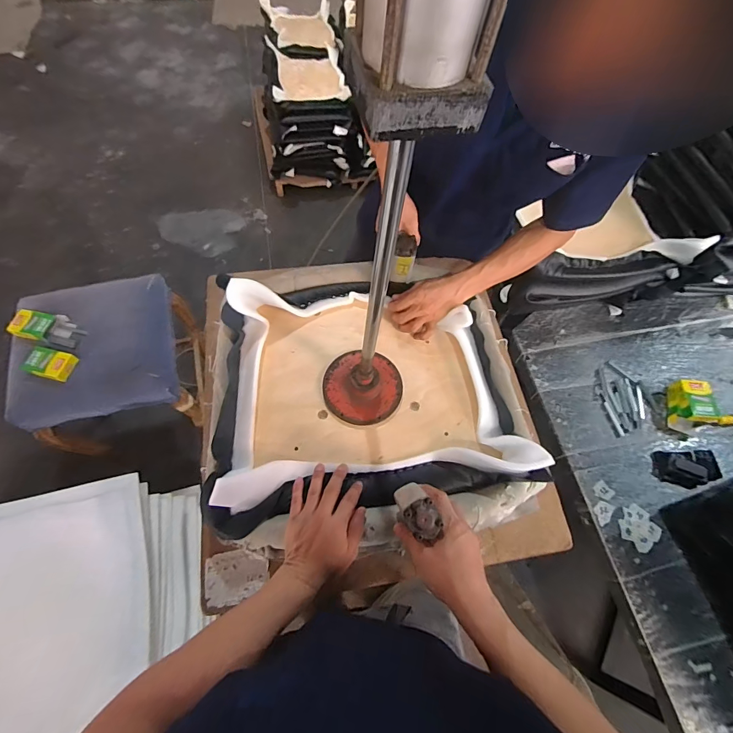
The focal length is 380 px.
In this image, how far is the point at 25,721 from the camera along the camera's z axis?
0.806 m

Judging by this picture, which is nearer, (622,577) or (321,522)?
(321,522)

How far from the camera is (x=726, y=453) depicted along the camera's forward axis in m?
1.038

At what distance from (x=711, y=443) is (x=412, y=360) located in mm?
942

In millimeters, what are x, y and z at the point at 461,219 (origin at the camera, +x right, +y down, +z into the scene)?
(191, -299, 766)

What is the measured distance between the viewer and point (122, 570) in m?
0.977

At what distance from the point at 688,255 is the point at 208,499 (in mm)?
1284

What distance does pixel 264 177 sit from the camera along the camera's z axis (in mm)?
2467

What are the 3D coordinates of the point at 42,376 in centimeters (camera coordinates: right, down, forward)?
(-90.7, 2.9, 105.8)

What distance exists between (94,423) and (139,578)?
934mm

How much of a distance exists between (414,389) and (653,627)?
0.801m

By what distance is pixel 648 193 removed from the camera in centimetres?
115.0

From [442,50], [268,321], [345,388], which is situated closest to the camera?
[442,50]

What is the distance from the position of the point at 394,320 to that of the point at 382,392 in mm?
161

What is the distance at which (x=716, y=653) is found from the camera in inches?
33.13

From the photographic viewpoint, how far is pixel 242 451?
2.129 ft

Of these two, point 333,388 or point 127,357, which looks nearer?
point 333,388

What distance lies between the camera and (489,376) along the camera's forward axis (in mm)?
721

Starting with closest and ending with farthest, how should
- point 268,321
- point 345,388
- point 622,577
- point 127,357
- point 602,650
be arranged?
point 345,388, point 268,321, point 622,577, point 127,357, point 602,650

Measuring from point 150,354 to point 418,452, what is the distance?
3.218 ft

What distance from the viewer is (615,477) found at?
99.8cm

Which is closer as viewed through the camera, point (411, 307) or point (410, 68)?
point (410, 68)

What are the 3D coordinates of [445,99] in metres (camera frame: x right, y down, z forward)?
(0.046, -0.157, 0.223)
